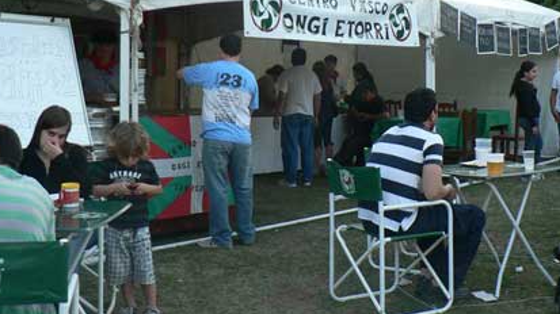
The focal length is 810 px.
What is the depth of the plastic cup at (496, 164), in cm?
493.8
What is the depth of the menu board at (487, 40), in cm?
983.6
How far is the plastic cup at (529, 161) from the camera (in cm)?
516.8
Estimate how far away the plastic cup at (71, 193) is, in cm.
375.8
